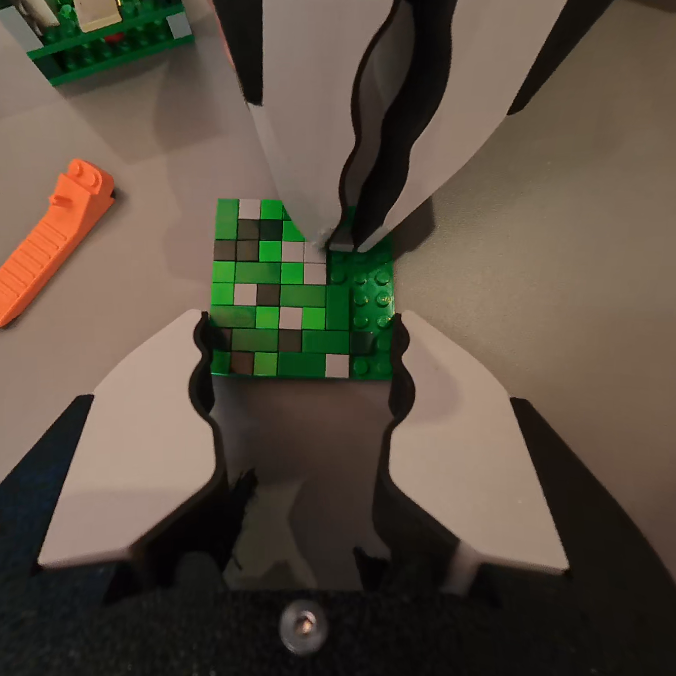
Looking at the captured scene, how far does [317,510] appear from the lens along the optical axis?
0.13m

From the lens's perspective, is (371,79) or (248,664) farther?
(371,79)

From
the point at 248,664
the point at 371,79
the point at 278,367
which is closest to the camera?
the point at 248,664

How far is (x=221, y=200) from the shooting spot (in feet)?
0.48

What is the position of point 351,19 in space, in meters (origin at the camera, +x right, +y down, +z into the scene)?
(0.002, -0.063, 0.082)

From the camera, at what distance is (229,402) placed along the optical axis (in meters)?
0.14

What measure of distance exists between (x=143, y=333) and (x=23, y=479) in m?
0.08

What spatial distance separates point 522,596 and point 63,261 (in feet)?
0.57

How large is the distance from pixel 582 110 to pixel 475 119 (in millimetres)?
92

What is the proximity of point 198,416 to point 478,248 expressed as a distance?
119 millimetres

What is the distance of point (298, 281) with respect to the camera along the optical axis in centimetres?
14.3

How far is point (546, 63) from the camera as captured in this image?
0.327 ft

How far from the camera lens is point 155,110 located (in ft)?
0.54

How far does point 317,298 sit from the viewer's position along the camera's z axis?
142 millimetres

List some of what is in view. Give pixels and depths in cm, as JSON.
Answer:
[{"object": "orange brick separator", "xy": [39, 251], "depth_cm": 14.3}, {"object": "tile", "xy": [341, 245], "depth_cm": 13.9}, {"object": "square green plate", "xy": [371, 298], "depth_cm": 14.6}]

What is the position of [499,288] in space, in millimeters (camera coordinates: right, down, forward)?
(57, -18, 153)

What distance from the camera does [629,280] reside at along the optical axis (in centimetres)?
15.5

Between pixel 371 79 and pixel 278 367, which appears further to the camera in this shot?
pixel 371 79
